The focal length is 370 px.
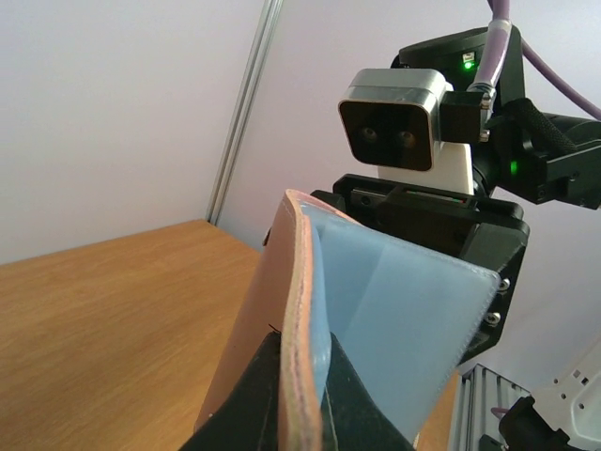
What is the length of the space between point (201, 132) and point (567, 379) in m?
0.774

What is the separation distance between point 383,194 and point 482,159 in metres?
0.092

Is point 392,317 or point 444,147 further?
point 444,147

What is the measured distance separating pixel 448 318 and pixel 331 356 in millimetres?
53

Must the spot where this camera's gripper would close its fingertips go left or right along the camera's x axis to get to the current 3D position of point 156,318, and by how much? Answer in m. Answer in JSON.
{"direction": "left", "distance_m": 0.226}

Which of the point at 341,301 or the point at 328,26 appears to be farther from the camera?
the point at 328,26

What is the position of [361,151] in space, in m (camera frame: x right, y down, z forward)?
(0.032, -0.036, 0.185)

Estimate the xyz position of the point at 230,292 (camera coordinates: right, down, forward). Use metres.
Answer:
(-0.130, 0.136, 0.715)

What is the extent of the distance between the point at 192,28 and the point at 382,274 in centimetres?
73.4

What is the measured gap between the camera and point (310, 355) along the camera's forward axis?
7.4 centimetres

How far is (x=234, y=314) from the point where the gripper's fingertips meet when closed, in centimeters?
58.9

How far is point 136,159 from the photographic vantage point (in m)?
0.718

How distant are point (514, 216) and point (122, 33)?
63.8 cm

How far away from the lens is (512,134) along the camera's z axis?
251mm

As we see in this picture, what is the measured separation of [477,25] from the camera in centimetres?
66.7

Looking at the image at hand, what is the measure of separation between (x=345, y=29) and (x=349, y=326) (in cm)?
79.8

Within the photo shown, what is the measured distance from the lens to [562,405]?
0.407 metres

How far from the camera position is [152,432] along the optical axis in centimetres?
41.4

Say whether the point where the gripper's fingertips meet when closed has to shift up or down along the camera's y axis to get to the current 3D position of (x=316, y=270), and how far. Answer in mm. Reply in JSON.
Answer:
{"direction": "up", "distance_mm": 22}

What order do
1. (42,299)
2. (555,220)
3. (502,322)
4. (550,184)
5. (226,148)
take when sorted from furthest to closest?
1. (226,148)
2. (555,220)
3. (42,299)
4. (550,184)
5. (502,322)

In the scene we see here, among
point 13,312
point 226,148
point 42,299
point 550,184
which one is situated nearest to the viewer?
point 550,184

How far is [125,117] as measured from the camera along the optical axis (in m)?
0.656

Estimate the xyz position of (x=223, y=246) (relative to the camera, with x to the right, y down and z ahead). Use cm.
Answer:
(-17.8, 5.7, 87.6)

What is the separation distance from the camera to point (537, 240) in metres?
0.685

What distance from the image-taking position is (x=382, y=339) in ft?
0.365

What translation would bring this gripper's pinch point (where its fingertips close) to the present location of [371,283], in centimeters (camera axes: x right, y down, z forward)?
(2.1, -1.6, 1.4)

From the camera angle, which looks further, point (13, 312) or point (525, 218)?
point (525, 218)
